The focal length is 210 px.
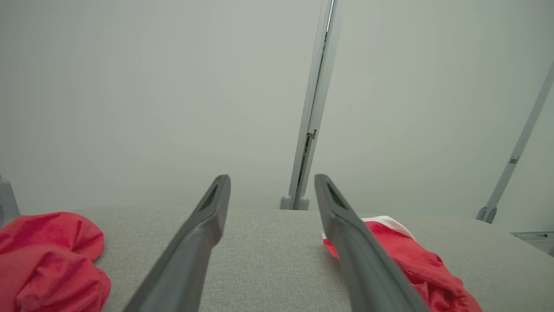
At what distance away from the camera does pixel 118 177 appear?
0.69 metres

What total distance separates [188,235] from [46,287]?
185 millimetres

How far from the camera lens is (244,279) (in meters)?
0.27

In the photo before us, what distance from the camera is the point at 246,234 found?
0.36m

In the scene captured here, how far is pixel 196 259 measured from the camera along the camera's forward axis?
0.213ft

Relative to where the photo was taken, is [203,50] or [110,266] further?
[203,50]

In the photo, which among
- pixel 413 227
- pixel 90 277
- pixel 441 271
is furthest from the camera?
pixel 413 227

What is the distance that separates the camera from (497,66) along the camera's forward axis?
777 millimetres

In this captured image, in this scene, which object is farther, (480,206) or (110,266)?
(480,206)

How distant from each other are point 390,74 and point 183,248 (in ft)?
2.79

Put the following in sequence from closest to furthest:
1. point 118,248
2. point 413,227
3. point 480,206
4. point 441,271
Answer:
point 441,271 < point 118,248 < point 413,227 < point 480,206

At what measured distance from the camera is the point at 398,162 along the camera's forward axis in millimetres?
846

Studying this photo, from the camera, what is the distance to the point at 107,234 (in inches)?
12.65

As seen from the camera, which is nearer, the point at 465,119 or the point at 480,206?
the point at 465,119

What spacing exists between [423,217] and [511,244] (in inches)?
7.62

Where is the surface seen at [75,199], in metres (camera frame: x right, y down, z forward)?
(-0.682, 0.114, 0.686)

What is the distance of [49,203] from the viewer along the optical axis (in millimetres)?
675

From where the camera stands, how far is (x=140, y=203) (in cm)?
72.7

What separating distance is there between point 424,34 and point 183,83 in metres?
0.81

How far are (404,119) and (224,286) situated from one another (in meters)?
0.82

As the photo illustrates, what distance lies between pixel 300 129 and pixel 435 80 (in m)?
0.53

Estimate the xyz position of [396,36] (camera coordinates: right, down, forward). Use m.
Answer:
(0.391, -0.427, 0.683)

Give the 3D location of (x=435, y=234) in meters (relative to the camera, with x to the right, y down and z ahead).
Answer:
(0.352, 0.154, 0.464)
